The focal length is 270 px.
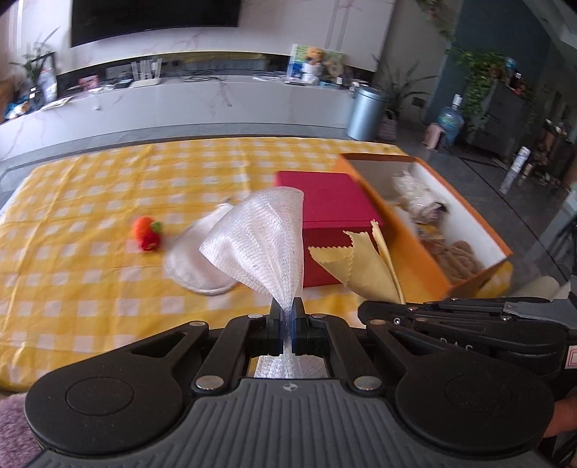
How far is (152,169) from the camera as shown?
20.16 inches

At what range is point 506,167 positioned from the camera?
253.3 cm

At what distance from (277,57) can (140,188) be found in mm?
1741

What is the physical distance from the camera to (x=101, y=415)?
40 mm

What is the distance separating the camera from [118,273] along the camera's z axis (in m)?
0.330

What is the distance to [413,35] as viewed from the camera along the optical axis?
5.393 feet

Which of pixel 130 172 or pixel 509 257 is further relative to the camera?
pixel 130 172

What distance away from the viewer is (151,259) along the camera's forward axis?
360mm

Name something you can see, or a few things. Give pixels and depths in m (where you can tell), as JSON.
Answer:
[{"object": "knitted strawberry", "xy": [146, 234], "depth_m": 0.352}, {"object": "white mesh cloth", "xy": [260, 238]}, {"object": "checked tablecloth", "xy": [90, 274], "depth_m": 0.316}]

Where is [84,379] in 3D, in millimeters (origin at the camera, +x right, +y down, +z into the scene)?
(-55, 37, 49)

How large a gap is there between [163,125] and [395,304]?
1837 millimetres

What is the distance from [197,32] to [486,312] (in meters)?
2.025

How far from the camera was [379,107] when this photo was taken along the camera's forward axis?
5.453 ft

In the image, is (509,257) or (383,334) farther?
(509,257)

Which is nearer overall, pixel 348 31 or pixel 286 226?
pixel 286 226

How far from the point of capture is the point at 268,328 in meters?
0.106

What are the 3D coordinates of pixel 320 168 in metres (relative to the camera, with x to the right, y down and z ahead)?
(0.070, -0.171, 0.615)

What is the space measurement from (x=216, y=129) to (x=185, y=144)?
1.137m
